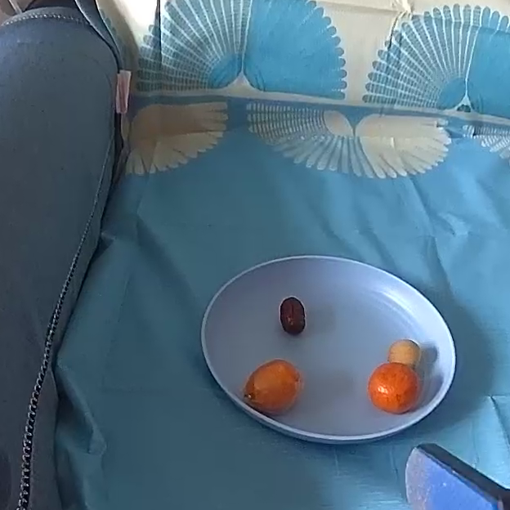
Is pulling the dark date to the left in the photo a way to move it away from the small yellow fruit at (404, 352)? Yes
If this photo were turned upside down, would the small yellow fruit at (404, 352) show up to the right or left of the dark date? Left
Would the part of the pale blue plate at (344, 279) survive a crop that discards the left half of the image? Yes
